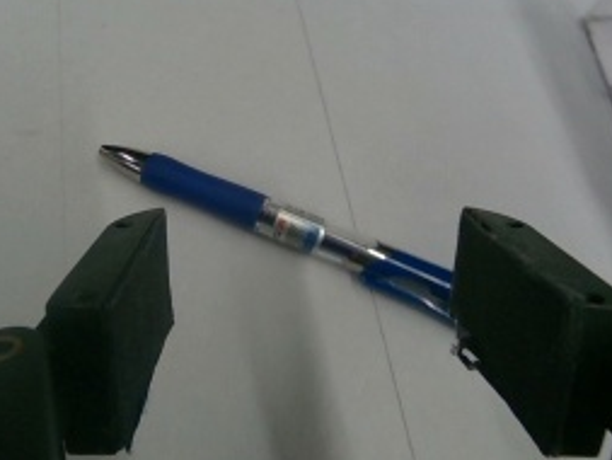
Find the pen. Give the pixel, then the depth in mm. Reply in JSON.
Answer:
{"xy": [274, 219], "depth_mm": 162}

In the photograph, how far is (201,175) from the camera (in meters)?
0.162

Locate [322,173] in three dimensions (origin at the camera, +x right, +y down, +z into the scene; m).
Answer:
(0.006, -0.020, 0.182)

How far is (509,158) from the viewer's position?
0.656ft

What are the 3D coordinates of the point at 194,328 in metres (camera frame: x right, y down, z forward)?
(-0.033, 0.029, 0.153)

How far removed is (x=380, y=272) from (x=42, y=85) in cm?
13.0

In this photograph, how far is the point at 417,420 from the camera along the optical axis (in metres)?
0.157

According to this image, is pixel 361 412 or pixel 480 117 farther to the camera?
pixel 480 117

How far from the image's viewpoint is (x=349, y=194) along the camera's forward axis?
181 millimetres

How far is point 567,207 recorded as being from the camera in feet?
0.646

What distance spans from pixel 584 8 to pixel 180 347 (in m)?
0.226

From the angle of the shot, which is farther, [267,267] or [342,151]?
[342,151]

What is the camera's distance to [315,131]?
0.188m

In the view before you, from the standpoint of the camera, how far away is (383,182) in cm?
18.5

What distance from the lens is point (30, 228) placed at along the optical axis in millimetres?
154

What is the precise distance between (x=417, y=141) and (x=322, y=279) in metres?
0.065

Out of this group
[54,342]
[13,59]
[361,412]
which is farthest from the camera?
[13,59]

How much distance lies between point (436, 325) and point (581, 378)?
0.315ft
